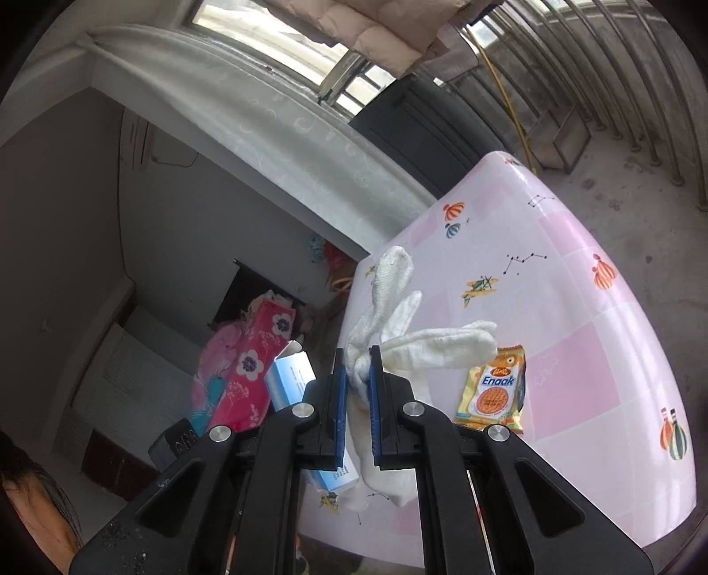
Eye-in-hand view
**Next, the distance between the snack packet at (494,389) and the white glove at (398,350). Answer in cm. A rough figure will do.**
Somewhere around 21 cm.

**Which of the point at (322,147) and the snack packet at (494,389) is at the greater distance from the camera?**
I'd go with the point at (322,147).

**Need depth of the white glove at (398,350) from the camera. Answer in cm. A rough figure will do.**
Looks like 12 cm.

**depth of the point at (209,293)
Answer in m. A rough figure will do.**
Approximately 2.86 m.

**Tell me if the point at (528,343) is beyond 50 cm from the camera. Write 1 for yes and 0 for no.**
0

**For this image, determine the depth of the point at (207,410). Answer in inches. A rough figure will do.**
The camera is 73 in from the point at (207,410).

